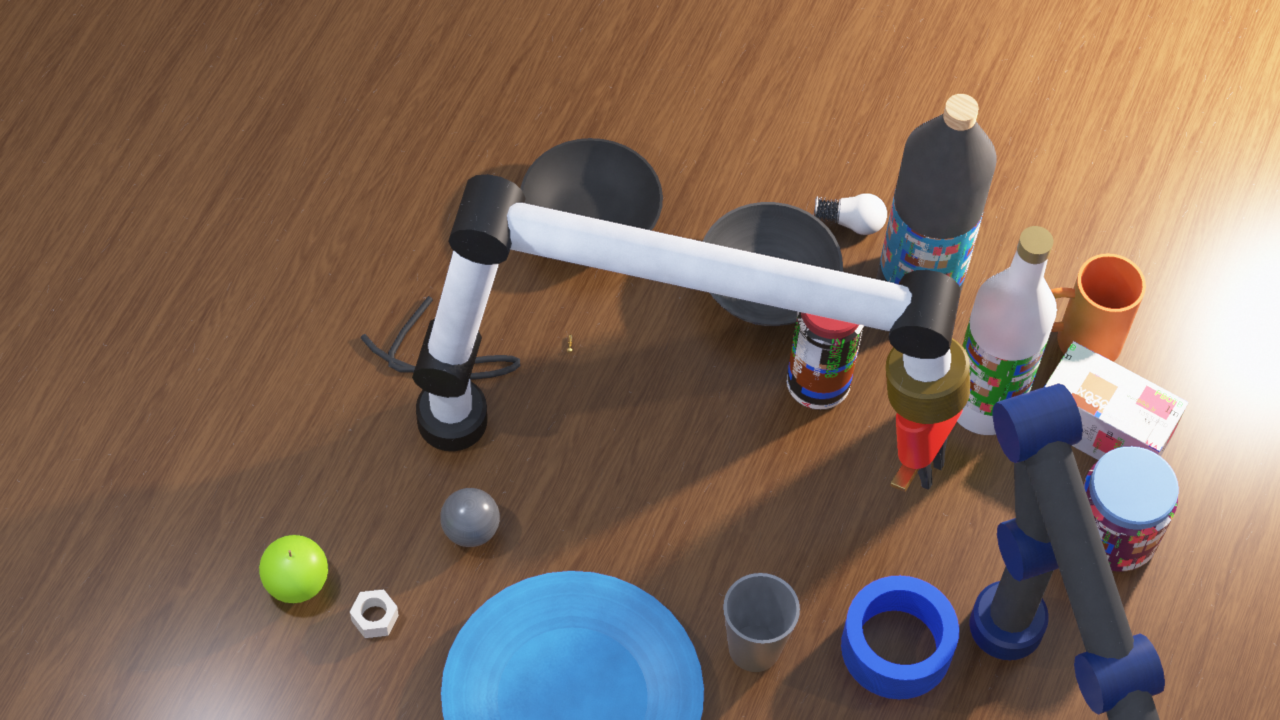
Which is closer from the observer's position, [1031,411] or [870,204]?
[1031,411]

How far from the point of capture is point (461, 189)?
254.2 cm

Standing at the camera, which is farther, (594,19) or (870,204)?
(594,19)

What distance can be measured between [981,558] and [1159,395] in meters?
0.236

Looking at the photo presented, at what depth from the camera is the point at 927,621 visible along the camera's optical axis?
2.304 metres

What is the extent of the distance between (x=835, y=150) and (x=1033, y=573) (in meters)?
0.624

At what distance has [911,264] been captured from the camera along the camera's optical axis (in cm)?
239.5

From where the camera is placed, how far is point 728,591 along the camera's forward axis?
2.220 metres

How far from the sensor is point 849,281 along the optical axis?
6.769 ft

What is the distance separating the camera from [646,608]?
229.3cm

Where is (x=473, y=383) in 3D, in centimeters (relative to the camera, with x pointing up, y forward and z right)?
(-2.3, 239.1, -16.4)

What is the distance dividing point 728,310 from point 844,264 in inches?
6.19

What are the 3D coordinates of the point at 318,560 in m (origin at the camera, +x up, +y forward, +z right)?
(-0.188, 2.273, -0.301)

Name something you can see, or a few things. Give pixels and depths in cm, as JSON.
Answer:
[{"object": "box", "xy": [1117, 404], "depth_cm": 235.3}]

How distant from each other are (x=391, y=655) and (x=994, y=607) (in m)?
0.566

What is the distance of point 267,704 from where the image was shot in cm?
225.2

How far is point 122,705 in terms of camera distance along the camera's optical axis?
88.49 inches

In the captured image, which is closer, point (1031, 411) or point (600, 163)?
point (1031, 411)
